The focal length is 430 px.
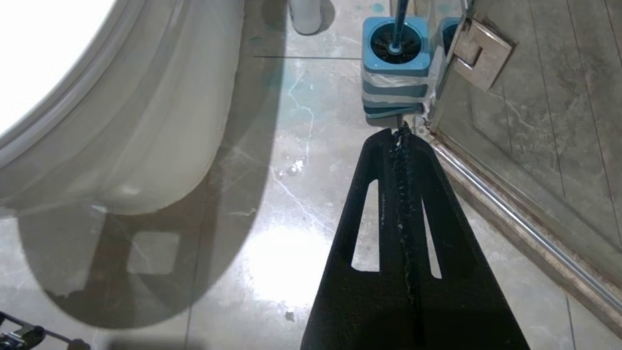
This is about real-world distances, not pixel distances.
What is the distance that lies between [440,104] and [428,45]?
0.090 m

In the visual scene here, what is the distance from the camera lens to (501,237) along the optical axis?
672mm

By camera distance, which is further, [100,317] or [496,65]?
[100,317]

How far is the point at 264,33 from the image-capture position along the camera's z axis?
0.877 m

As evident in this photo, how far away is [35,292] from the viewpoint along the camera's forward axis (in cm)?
72.1

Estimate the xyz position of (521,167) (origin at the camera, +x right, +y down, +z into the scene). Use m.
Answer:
(0.292, -0.010, 0.576)

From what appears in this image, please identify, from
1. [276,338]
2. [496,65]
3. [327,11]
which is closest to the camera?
[496,65]

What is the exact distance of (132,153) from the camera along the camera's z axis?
55.3cm

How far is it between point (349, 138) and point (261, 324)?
13.33 inches

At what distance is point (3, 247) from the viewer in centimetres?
75.5

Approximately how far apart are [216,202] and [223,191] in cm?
2.2

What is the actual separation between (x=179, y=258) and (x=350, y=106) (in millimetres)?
389

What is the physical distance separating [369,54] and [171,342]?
521 millimetres

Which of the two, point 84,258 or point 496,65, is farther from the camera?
point 84,258

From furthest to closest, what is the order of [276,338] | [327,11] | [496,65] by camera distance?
[327,11], [276,338], [496,65]

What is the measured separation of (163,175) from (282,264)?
224 millimetres

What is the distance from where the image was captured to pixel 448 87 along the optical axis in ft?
1.959

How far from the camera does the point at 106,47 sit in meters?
0.365

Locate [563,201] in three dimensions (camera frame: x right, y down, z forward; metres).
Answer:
(0.349, 0.037, 0.570)

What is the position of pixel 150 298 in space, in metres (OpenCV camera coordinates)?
(-0.244, 0.190, 0.698)

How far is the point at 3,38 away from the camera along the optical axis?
364 millimetres

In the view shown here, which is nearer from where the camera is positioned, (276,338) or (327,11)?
(276,338)

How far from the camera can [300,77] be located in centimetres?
82.8
